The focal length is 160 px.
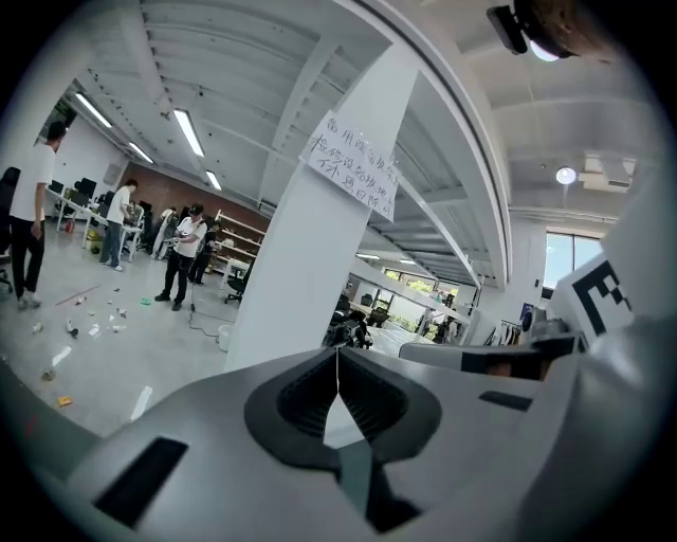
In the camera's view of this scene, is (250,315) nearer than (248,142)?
Yes

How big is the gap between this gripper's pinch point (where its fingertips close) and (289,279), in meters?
0.263

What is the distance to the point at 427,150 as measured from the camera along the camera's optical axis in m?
1.289

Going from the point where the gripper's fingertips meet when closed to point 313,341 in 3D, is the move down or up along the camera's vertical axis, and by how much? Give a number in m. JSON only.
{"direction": "down", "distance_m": 0.132}

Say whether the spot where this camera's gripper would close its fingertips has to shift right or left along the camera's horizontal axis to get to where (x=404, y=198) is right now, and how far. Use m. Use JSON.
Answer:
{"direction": "right", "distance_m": 0.318}

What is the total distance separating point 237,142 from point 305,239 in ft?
10.278

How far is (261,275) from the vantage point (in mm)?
313

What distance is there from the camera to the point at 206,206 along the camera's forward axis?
3791 millimetres

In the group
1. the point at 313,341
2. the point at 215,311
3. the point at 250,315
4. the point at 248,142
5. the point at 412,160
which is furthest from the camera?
the point at 215,311

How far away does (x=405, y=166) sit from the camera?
5.375 feet

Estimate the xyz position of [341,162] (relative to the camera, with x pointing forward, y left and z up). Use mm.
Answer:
(340, -11, 262)

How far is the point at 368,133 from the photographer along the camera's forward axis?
0.381m

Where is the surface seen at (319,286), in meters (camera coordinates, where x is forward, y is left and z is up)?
(0.387, 0.040, -0.036)

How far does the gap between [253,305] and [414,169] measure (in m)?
2.155

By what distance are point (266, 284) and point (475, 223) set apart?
2987 millimetres

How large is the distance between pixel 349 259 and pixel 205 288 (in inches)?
166.44

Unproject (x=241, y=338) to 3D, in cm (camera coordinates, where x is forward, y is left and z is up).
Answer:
(31.1, 21.0, -14.8)

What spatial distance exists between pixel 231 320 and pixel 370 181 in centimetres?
300.1

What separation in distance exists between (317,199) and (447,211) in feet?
8.442

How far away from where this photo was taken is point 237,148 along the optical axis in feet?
7.196

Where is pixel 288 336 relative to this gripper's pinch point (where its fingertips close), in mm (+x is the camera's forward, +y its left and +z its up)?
(256, 126, -104)

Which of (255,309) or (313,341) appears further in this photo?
(313,341)

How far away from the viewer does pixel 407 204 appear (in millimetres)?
739

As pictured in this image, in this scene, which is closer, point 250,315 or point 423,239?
point 250,315

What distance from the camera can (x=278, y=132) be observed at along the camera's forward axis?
1480mm

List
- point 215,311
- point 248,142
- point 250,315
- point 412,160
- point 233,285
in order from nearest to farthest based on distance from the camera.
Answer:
point 250,315, point 412,160, point 248,142, point 215,311, point 233,285

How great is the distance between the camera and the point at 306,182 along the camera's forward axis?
0.322 meters
